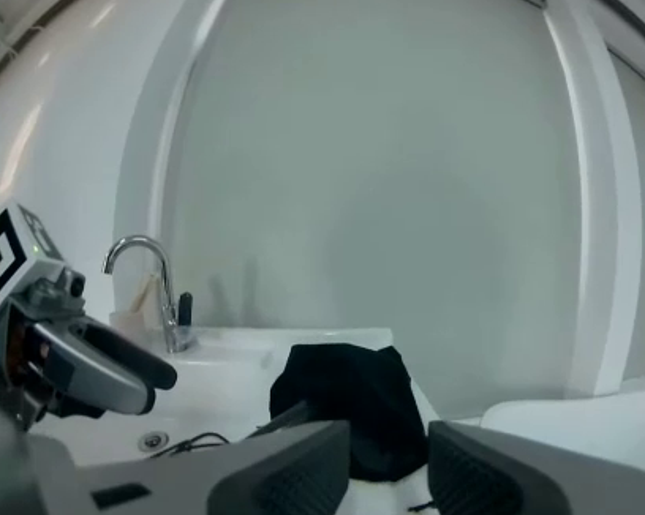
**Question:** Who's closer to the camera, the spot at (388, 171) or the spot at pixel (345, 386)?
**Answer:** That would be the spot at pixel (345, 386).

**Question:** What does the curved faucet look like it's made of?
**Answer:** It looks like shiny, chrome-coloured metal.

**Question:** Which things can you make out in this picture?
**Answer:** A sink, a faucet, a black cloth-like item, a dark cable, and gripper parts

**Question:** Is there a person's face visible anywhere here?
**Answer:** No, there isn't.

